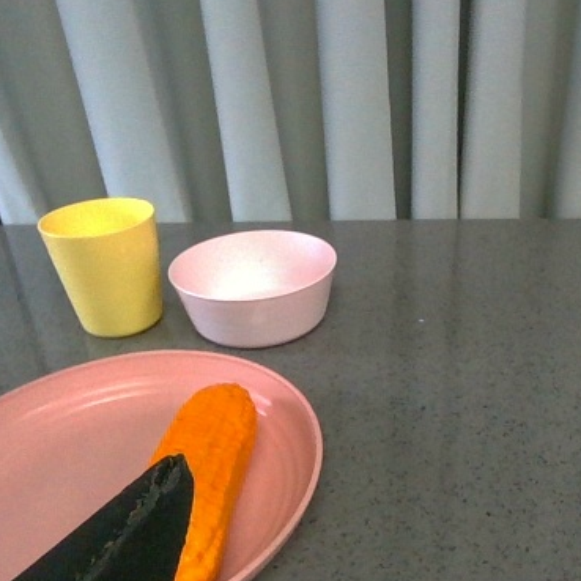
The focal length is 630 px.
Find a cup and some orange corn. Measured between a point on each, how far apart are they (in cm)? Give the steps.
Cup: at (99, 241), depth ≈ 40.4 cm
Orange corn: at (211, 430), depth ≈ 30.4 cm
Offset in the image plane ≈ 14.4 cm
Depth offset = 40.4 − 30.4 = 10.0 cm
Total distance = √(offset in the image plane² + depth offset²) = √(14.4² + 10.0²) = 17.5 cm
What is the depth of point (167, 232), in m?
0.640
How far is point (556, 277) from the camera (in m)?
0.536
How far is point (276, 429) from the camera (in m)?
0.341
